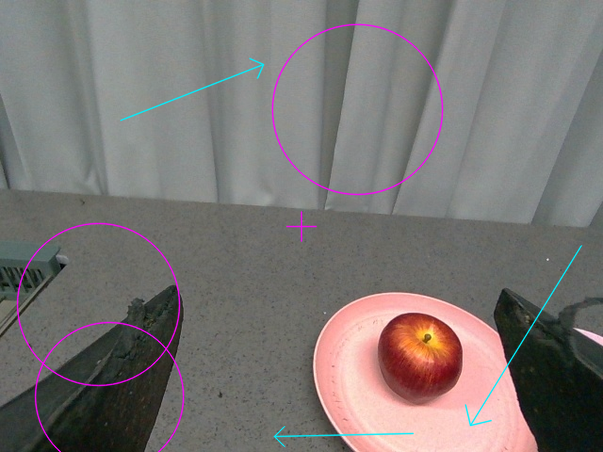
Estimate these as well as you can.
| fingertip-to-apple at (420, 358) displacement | right 9.9 centimetres, down 20.4 centimetres and forward 15.9 centimetres |
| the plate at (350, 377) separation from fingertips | 32.4 centimetres |
